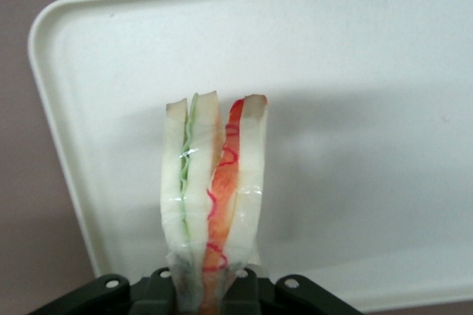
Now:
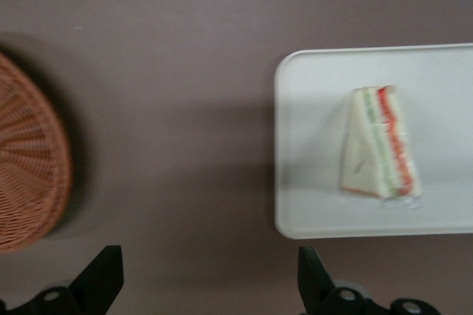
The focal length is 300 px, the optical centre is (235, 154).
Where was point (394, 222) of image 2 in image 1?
hidden
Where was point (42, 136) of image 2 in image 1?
out of view
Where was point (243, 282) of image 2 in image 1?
out of view
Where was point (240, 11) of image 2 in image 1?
out of view
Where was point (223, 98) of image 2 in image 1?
out of view
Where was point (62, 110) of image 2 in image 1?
out of view
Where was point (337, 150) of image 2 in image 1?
hidden
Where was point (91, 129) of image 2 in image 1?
out of view
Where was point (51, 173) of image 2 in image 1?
out of view
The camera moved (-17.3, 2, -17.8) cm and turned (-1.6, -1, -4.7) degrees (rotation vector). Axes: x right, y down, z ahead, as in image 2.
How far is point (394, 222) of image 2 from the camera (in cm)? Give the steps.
In image 1: hidden, so can't triangulate
Depth ≈ 44.0 cm
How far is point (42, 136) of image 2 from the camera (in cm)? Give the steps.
In image 1: out of view, so can't triangulate
Depth ≈ 39.2 cm
